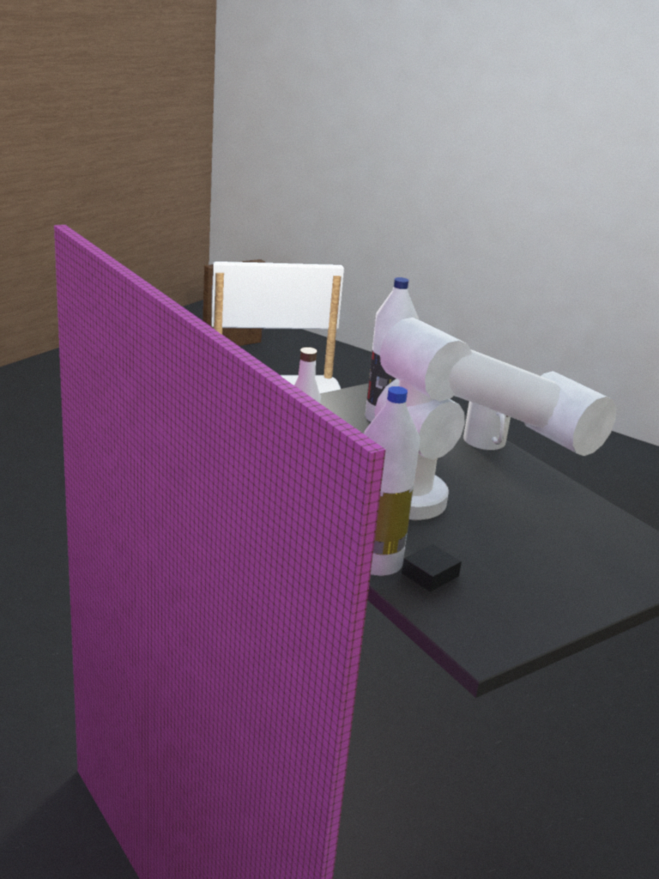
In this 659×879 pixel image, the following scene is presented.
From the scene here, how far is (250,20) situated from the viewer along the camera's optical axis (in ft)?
15.170

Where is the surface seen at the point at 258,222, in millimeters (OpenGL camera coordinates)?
(-360, 1102, -4993)

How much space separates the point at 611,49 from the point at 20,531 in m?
2.796

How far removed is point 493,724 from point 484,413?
97.9 cm

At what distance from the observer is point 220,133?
4.946 metres

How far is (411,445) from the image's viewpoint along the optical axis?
150.4cm

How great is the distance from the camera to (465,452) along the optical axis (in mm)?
2019

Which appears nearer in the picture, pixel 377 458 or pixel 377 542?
pixel 377 458

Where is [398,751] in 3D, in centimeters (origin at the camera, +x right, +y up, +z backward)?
(17.2, -77.8, -244.9)

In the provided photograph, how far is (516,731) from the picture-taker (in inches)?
100.27

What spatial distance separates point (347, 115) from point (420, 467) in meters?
3.150

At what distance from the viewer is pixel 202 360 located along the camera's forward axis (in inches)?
52.78

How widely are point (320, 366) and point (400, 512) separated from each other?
10.205 ft

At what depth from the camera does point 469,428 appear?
2.045 m

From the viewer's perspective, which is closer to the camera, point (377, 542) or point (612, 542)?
point (377, 542)

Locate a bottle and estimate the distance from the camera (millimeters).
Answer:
[395, 481], 1520 millimeters

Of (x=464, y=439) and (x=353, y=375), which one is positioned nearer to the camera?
(x=464, y=439)

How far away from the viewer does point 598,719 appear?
2614 mm
